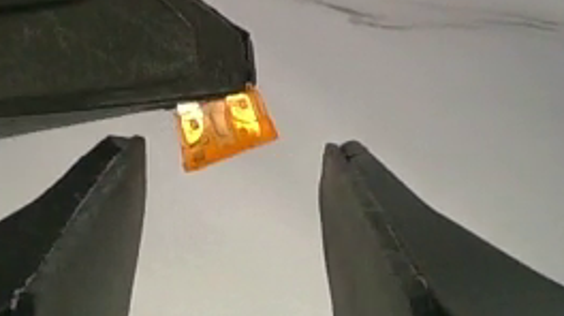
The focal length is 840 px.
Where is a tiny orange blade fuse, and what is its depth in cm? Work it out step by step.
Position in the image: (225, 127)
Edges: (180, 140), (267, 111)
Size in the image = sqrt((267 - 180)^2 + (140 - 111)^2) = 92 px
True size ≈ 1.8 cm
Depth = focal length * true size / size in the image = 840 * 1.8 / 92 = 16.4 cm
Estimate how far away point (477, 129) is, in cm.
34.2
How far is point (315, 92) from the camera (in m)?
0.381
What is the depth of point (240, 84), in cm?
15.6
